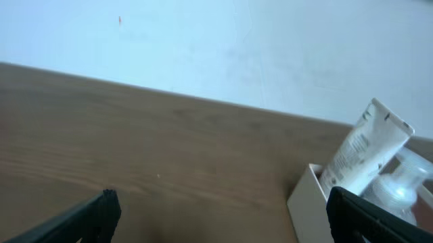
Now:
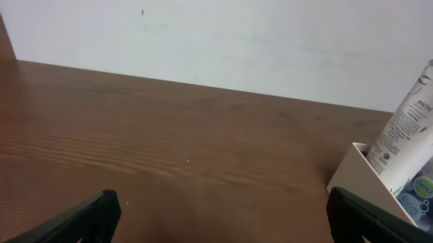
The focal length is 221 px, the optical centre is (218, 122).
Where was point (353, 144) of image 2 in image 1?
[309, 165]
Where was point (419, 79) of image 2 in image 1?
[363, 115]
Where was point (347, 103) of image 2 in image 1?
[315, 116]
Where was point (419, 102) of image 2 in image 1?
[361, 136]
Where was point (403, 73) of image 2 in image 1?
[365, 91]
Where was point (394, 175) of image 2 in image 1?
hidden
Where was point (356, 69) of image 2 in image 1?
[324, 86]
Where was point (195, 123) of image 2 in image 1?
[168, 136]
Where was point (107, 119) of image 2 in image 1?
[79, 130]
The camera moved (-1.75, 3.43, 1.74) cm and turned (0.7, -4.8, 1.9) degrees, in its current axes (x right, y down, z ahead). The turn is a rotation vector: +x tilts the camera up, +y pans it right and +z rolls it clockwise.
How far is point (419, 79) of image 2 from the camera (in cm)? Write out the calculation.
Match in image 1: (363, 115)
Lens distortion: small
Corrected for the turn = (363, 115) rotated by (-0.7, 4.8, -1.9) degrees = (391, 112)
Parallax in y = 112 - 79 = 33 px
Pixels from centre = 112 - 122 = -10 px
Depth = (focal length * move down - pixels from centre * move ahead) / parallax = (221 * 3.43 - (-10) * 1.74) / 33 = (758.03 - (-17.4)) / 33 = 775.43 / 33 = 23.5 cm
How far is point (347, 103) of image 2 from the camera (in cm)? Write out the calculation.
Match in image 1: (315, 116)
Lens distortion: small
Corrected for the turn = (315, 116) rotated by (-0.7, 4.8, -1.9) degrees = (338, 115)
Parallax in y = 115 - 103 = 12 px
Pixels from centre = 115 - 122 = -7 px
Depth = (focal length * move down - pixels from centre * move ahead) / parallax = (221 * 3.43 - (-7) * 1.74) / 12 = (758.03 - (-12.18)) / 12 = 770.21 / 12 = 64.2 cm
